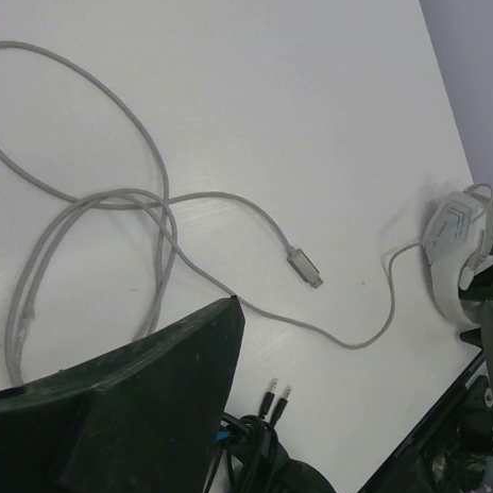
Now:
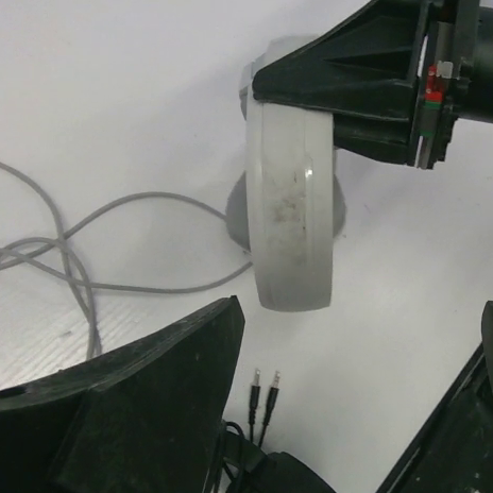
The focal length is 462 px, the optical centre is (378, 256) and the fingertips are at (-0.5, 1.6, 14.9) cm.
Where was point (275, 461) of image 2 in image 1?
[300, 464]
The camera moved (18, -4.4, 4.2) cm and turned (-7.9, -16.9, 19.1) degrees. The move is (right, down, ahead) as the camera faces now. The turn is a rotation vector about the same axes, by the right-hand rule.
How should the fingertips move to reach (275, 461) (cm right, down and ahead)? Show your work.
Same point in image 1: (300, 464)
Lens distortion: small
Corrected for the turn = (300, 464) rotated by (7.9, 16.9, -19.1) degrees = (495, 386)
Disparity in x = 495 - 275 = 220 px
Pixels from centre = 495 - 378 = 117 px
Depth = (focal length · move right - pixels from centre · move ahead) / disparity = (462 · 18 - 117 · 4.2) / 220 = (8316 - 491.4) / 220 = 7824.6 / 220 = 35.6 cm
Right of the camera = (x - centre x) · depth / focal length = (275 - 378) · 35.6 / 462 = -7.9 cm
Down from the camera = (y - centre y) · depth / focal length = (461 - 256) · 35.6 / 462 = 15.8 cm
From the fingertips = (right, down, depth) - fingertips = (-7.9, 15.8, 35.6) - (-0.5, 1.6, 14.9) = (-7.4, 14.2, 20.7) cm
Would the fingertips close on that exact spot? no
